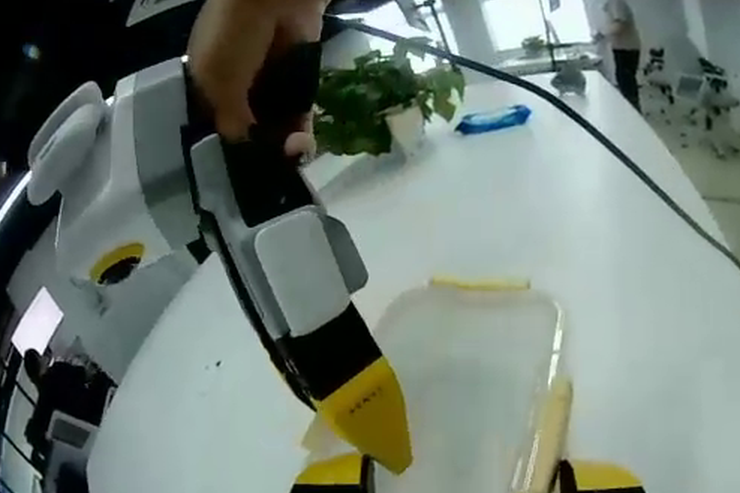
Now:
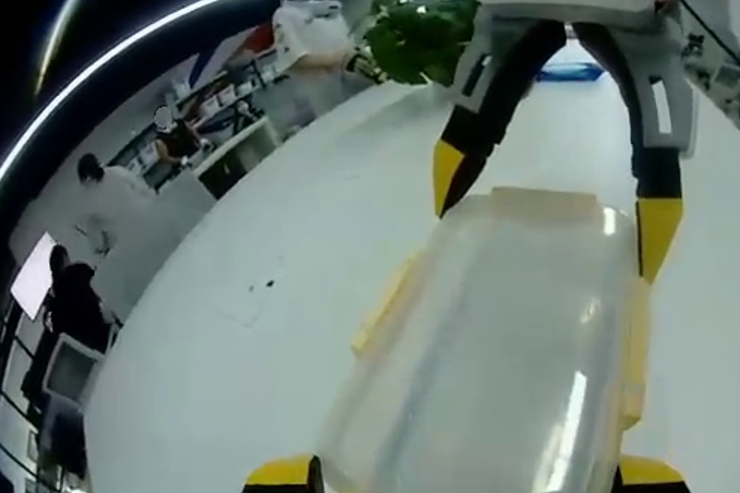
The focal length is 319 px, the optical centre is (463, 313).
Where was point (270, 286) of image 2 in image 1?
[218, 366]
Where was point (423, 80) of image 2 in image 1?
[356, 151]
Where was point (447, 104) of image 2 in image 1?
[380, 171]
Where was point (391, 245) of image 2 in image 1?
hidden
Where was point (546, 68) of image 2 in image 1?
[471, 119]
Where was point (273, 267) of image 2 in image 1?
[222, 349]
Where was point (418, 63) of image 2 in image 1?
[347, 136]
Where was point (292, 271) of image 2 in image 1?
[233, 354]
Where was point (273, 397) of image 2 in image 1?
[214, 456]
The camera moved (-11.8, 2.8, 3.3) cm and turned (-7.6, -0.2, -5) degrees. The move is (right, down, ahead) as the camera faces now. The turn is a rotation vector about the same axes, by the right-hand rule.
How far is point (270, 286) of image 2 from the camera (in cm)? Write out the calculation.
Match in image 1: (218, 366)
Lens distortion: too large to triangulate
Depth by eye ≈ 30.3 cm
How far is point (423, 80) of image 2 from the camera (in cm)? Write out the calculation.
Match in image 1: (356, 151)
Lens distortion: too large to triangulate
Depth by eye ≈ 54.0 cm
